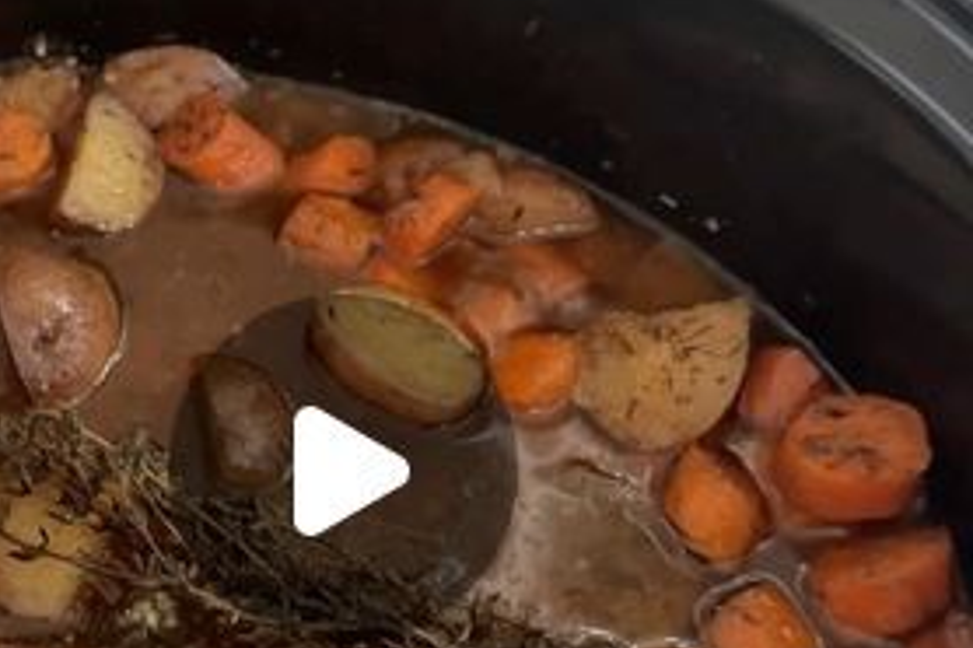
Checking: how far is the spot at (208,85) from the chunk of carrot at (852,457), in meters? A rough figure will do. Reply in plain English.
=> Around 0.18 meters.
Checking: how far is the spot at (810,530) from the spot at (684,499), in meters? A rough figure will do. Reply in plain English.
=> Around 0.03 meters.
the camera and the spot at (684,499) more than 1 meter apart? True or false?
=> False.
